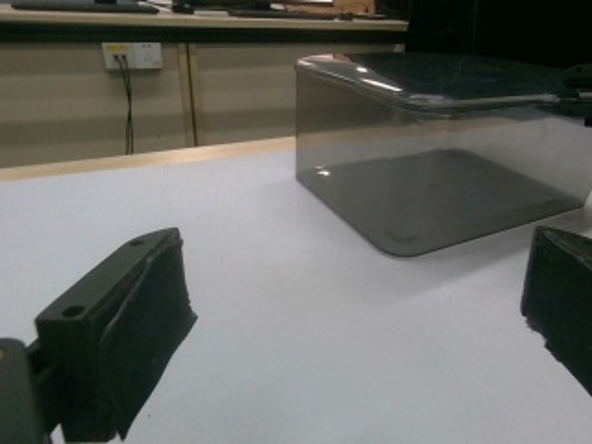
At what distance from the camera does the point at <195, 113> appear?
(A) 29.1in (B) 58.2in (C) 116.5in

(B)

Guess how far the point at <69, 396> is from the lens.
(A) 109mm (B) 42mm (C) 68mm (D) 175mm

(C)

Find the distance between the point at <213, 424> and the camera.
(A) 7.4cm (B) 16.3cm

(B)

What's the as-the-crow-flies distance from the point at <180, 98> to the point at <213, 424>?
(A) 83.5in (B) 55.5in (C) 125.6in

(B)

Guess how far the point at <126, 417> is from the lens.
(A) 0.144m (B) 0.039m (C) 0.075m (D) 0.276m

(C)

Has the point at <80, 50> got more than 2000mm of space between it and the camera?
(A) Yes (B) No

(B)

